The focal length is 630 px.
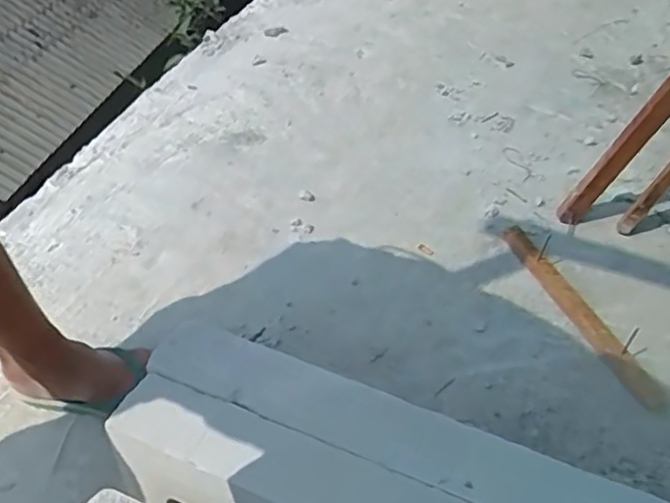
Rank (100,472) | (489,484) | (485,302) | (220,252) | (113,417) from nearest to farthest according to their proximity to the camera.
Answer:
(489,484) < (113,417) < (100,472) < (485,302) < (220,252)

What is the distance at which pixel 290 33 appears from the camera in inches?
58.62

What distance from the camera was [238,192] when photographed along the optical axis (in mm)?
1132

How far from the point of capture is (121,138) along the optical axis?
1.262 m

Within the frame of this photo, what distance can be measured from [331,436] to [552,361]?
39.9 centimetres

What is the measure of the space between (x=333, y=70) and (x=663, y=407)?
3.054 feet

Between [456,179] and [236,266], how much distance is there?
1.419 feet

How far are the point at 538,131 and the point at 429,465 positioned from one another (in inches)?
34.75

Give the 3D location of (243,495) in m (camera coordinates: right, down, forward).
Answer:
(-0.082, 0.220, 0.571)

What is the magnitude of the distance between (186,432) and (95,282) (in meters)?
0.470

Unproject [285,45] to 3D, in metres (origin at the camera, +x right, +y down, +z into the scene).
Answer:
(-0.113, -0.475, 1.460)

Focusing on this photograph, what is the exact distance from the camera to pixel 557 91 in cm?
135.6

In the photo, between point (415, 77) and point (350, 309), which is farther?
point (415, 77)

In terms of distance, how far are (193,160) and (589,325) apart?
0.759m

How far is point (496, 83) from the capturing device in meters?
1.357

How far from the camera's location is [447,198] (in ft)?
3.624

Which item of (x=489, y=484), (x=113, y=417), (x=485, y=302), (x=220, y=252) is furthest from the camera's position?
(x=220, y=252)

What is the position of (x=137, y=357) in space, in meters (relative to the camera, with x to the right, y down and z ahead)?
(-0.265, 0.143, 0.851)

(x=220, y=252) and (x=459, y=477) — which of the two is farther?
(x=220, y=252)

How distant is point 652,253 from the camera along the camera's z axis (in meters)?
1.004

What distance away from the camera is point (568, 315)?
0.915 meters

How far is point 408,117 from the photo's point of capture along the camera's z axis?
1.273m

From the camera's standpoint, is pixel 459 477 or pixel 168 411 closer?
pixel 459 477
